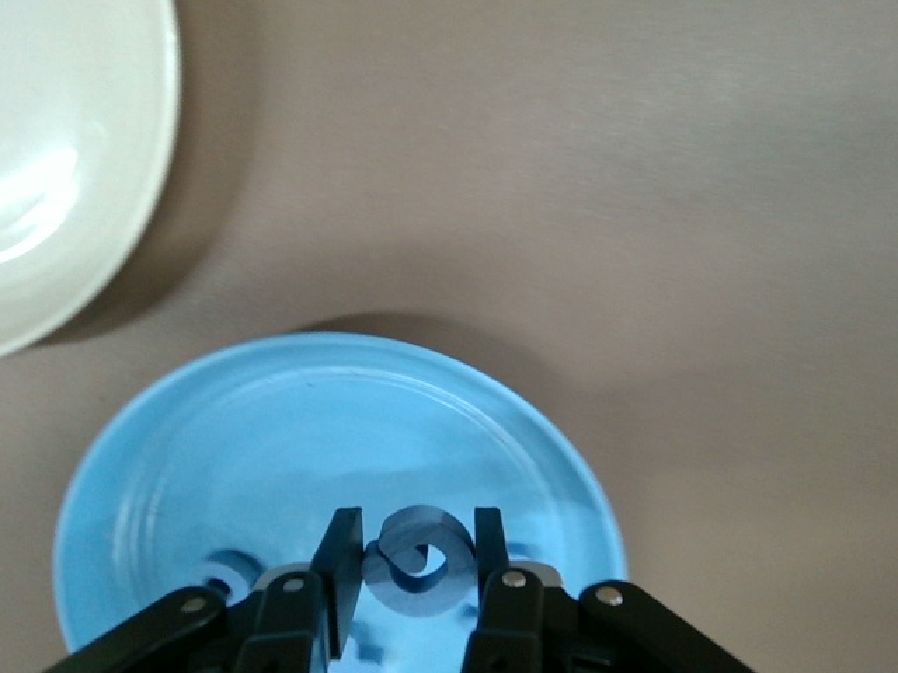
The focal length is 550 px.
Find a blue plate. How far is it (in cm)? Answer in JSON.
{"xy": [239, 454], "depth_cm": 19.9}
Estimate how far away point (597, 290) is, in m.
0.191
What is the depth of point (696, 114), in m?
0.178
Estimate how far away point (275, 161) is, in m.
0.182
